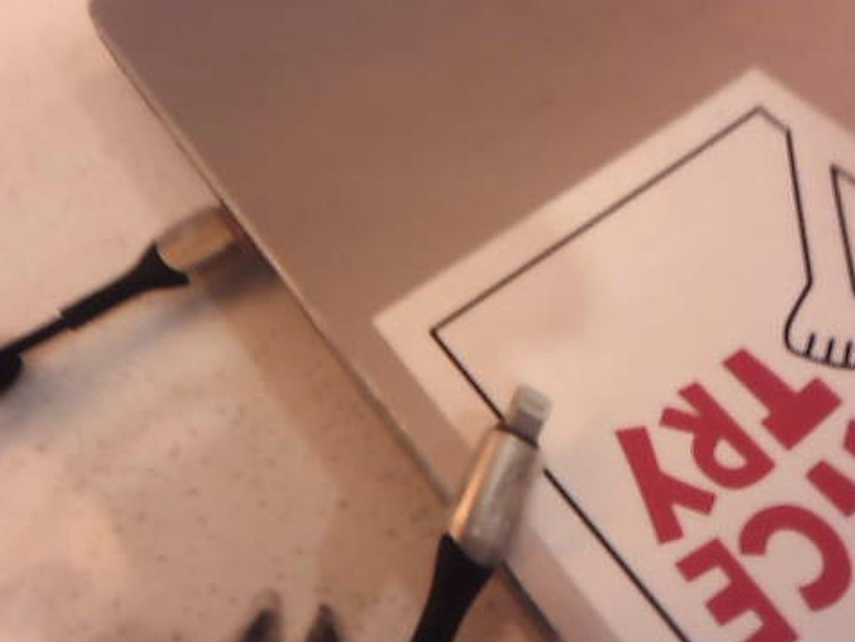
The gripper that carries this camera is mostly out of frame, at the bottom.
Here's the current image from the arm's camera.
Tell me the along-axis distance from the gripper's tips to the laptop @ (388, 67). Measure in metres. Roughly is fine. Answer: 0.12 meters
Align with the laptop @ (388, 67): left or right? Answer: right
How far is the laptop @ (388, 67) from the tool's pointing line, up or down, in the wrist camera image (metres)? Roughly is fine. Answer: up 0.04 meters
